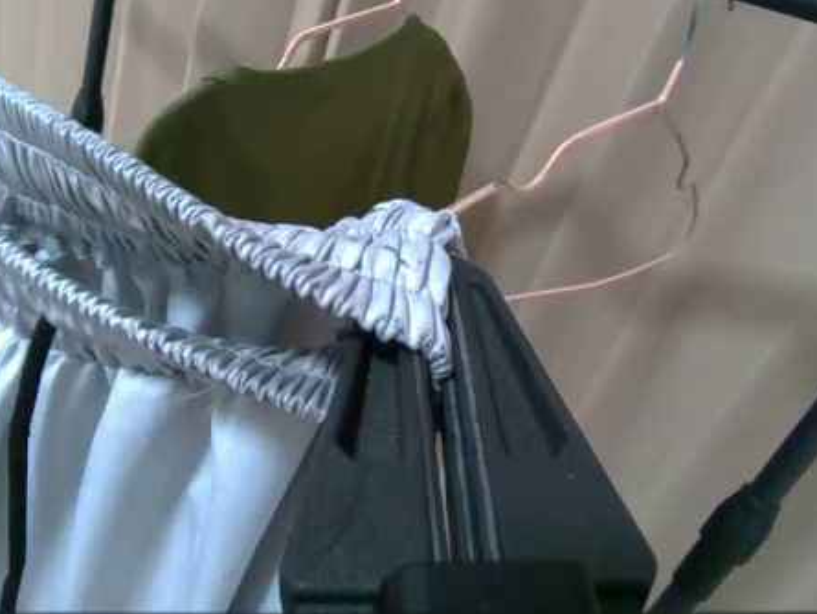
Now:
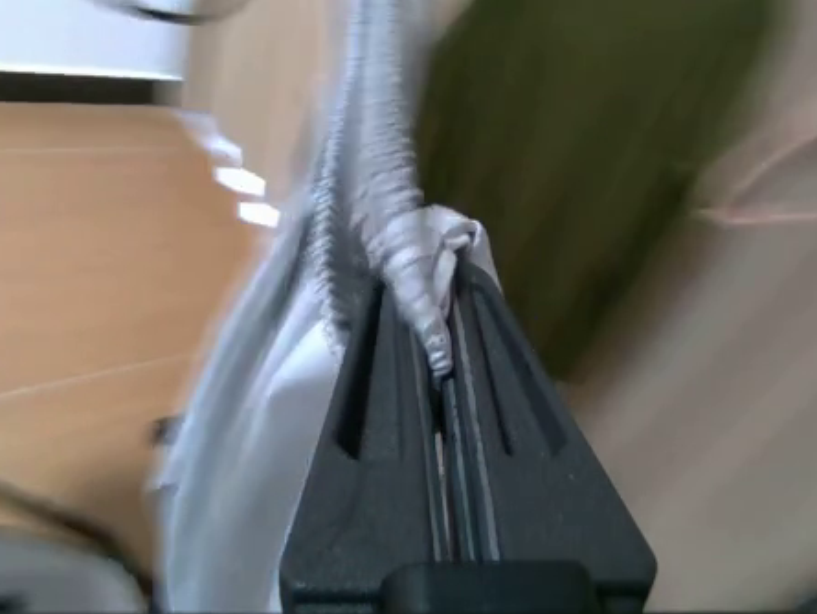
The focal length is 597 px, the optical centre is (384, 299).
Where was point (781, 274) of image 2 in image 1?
[530, 335]
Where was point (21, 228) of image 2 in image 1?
out of view
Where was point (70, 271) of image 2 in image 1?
out of view
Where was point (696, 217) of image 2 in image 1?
hidden
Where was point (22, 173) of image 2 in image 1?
out of view
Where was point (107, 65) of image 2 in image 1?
out of view
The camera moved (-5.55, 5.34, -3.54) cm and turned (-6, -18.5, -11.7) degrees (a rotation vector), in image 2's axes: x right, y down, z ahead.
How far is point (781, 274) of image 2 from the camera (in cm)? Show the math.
In image 1: (530, 335)
Lens distortion: small
With the camera's turn undone = (530, 335) rotated by (6, 18.5, 11.7) degrees = (752, 328)
Disparity in y = 328 − 274 = 54 px
Pixels from centre = 328 − 299 = 29 px
Depth = (focal length × move down − pixels from centre × move ahead) ÷ disparity = (597 × 5.34 − 29 × (-3.54)) ÷ 54 = (3187.98 − (-102.66)) ÷ 54 = 3290.64 ÷ 54 = 60.9 cm
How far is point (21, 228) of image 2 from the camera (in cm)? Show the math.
In image 1: out of view, so can't triangulate
Estimated depth ≈ 130.9 cm
